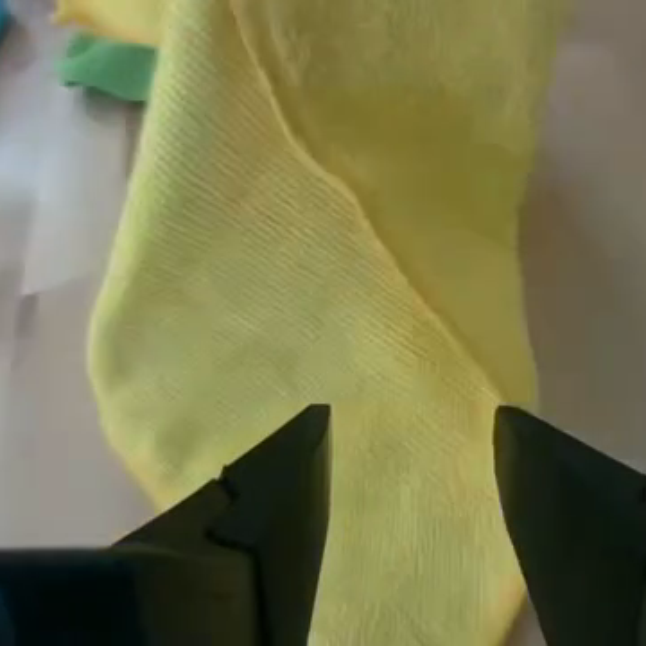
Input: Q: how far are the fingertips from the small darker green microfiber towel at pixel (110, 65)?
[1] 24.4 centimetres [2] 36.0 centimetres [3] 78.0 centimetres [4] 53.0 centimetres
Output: 1
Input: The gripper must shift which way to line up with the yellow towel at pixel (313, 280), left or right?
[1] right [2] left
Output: 2
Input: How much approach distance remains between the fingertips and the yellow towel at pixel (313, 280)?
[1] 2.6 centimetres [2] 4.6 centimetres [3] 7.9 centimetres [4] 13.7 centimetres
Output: 2
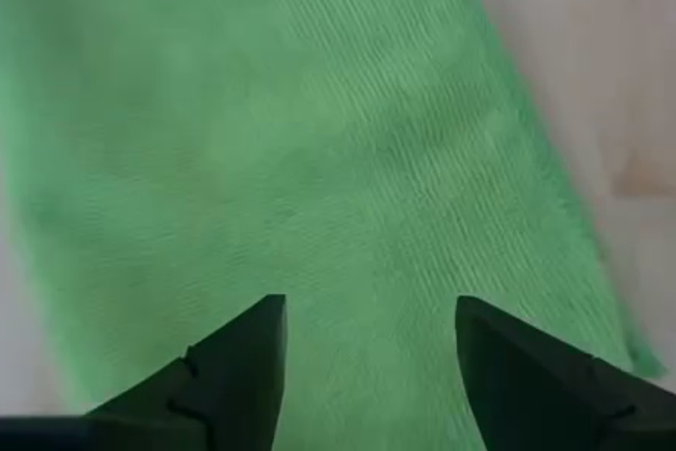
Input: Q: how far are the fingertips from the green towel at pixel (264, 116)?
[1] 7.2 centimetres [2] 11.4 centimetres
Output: 1
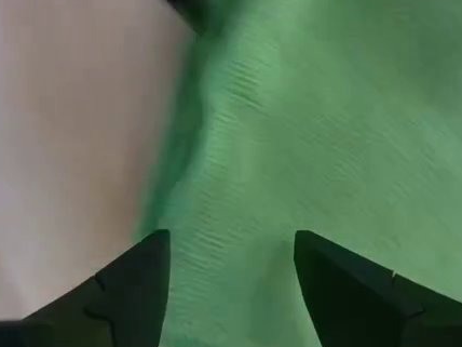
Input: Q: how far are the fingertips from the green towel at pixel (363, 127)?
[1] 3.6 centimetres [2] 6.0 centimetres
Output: 2
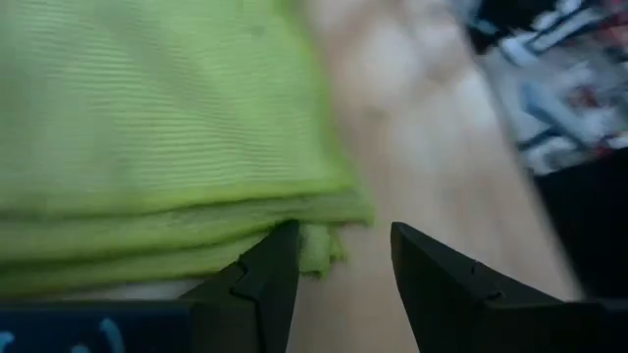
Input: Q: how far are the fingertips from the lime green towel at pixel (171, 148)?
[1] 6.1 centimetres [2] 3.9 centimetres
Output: 1
